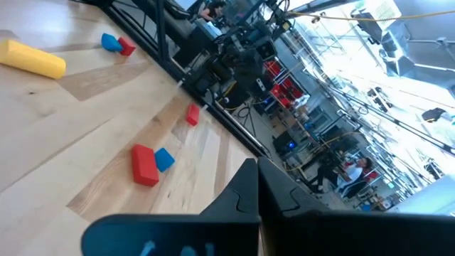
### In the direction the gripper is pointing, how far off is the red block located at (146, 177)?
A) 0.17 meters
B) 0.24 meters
A)

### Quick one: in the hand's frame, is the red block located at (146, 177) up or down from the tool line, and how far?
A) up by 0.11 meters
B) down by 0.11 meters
B)

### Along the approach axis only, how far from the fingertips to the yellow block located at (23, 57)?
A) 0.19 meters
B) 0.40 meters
A)

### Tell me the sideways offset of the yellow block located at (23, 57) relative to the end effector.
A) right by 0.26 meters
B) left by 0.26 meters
B)

